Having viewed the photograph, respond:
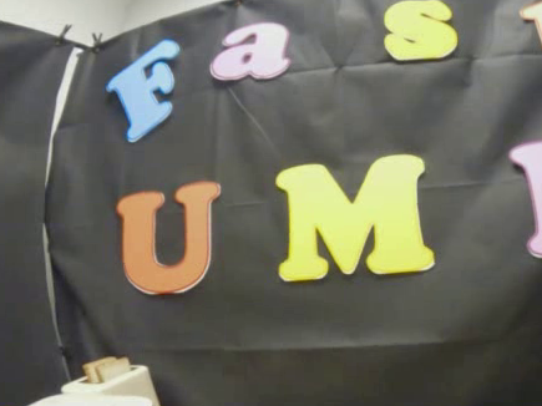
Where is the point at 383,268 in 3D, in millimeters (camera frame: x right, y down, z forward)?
(250, 165, 864)

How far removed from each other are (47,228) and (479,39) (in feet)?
4.515

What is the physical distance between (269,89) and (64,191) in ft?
2.290

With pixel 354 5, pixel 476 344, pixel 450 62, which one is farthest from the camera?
pixel 354 5

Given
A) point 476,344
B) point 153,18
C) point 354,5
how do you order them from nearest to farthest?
point 476,344 < point 354,5 < point 153,18

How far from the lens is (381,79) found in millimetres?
987

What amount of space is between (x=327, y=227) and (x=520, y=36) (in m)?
0.811

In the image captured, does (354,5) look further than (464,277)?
Yes

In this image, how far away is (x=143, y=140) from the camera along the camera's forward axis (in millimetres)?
1144

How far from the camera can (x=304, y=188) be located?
3.221 ft

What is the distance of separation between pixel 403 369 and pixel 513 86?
0.840m

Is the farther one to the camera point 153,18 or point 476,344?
point 153,18

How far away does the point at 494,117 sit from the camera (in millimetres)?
849

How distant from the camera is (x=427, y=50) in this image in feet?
3.205

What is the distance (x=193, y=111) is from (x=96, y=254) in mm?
518

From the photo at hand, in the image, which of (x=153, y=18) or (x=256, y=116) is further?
(x=153, y=18)

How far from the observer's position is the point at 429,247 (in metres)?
0.836

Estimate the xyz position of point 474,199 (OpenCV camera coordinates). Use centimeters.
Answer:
(44.8, -2.0, 81.9)

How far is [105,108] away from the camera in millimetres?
1223

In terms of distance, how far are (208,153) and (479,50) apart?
0.786m

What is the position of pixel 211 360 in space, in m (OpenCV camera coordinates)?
(-0.166, 0.422, 0.915)

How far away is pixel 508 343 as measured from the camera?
0.706 m

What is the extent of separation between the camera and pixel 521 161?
0.789 m
